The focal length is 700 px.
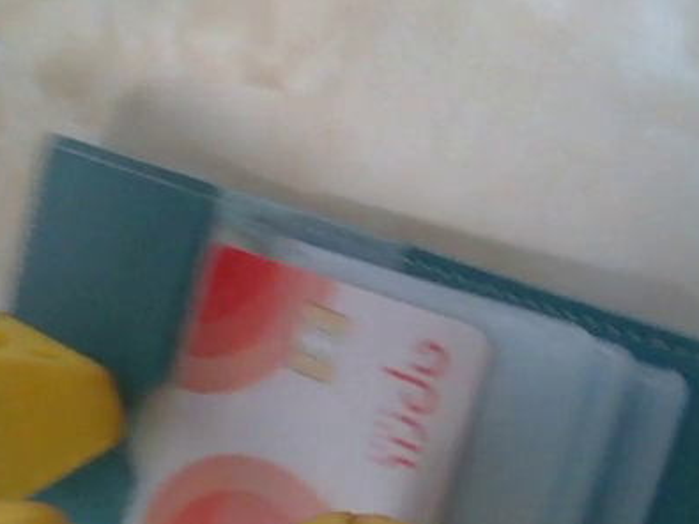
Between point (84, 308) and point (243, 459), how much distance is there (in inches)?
2.14

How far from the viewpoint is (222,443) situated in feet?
0.393

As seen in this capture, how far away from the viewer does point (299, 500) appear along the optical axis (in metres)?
0.109

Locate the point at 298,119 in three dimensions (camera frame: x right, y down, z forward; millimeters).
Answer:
(-10, -28, 136)

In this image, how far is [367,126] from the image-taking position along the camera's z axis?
0.128 m

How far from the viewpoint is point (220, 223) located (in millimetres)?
130

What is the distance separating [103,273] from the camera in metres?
0.145

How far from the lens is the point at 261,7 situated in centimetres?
14.5

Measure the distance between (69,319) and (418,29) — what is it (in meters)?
0.093

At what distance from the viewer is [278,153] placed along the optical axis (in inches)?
5.43

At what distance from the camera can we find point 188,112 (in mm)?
153

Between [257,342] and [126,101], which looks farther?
[126,101]

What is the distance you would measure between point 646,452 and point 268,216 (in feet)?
0.241

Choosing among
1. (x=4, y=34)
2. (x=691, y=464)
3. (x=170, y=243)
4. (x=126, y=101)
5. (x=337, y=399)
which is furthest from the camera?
(x=4, y=34)

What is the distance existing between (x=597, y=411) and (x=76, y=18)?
15.9 cm

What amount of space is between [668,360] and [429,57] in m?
0.064

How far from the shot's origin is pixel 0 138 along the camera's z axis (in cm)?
19.2

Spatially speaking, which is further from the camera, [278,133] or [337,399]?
[278,133]

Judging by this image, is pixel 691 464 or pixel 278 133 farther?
pixel 278 133

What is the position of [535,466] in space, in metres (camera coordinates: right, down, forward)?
(0.025, 0.027, 0.091)

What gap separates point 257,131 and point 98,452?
7.1 cm

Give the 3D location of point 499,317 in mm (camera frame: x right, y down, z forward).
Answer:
(21, 8, 97)

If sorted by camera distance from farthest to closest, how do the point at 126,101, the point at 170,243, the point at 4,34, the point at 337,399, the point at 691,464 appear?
1. the point at 4,34
2. the point at 126,101
3. the point at 170,243
4. the point at 337,399
5. the point at 691,464
